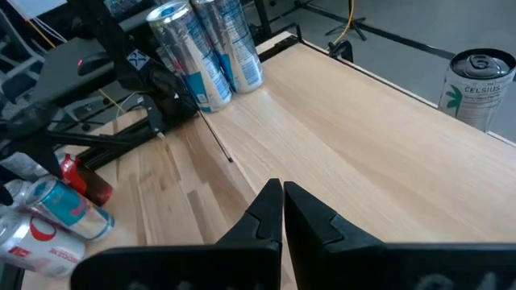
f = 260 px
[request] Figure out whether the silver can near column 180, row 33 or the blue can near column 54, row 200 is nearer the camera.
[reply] The silver can
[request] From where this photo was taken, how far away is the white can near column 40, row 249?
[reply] Around 38.3 centimetres
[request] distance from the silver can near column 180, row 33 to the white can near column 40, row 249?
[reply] Around 37.8 centimetres
